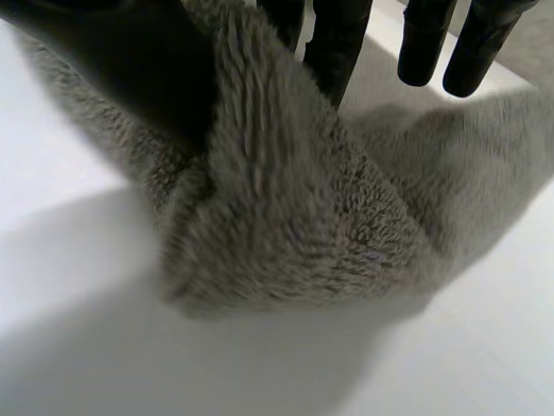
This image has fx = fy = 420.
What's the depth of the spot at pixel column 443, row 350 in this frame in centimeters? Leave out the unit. 12.7
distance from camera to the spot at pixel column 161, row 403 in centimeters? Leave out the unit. 9.1
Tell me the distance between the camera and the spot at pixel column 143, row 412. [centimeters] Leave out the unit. 8.9
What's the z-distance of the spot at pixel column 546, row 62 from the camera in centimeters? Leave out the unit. 54.8
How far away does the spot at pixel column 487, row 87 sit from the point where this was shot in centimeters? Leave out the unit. 43.9
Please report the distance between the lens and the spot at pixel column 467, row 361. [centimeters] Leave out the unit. 12.8
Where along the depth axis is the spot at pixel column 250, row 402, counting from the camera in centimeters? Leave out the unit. 9.7
